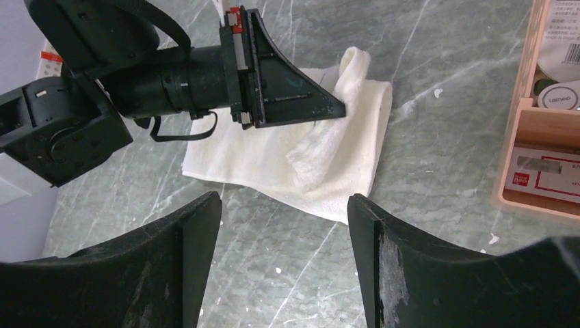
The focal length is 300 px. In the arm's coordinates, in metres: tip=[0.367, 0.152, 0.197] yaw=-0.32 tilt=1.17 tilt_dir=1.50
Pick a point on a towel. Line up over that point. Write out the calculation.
Towel: at (305, 162)
Going straight down, the gripper lands at: (381, 216)
Error right in the image ≈ -0.063 m
Error up in the image ≈ 0.055 m
Image right, in the arm's axes = (cos(yaw), sin(yaw)) = (cos(-0.32), sin(-0.32)) = (0.949, -0.315)
Image up, in the arm's axes = (-sin(yaw), cos(yaw)) = (0.315, 0.949)
Move = error right × image right + error up × image up = -0.063 × (0.949, -0.315) + 0.055 × (0.315, 0.949) = (-0.042, 0.072) m
Target = tip + move = (0.367, 0.152) + (-0.042, 0.072) = (0.325, 0.224) m
Length of the move = √((-0.042)² + 0.072²) = 0.083 m
Lined up before the move (within 0.02 m)? 0.083 ≥ 0.02, so no
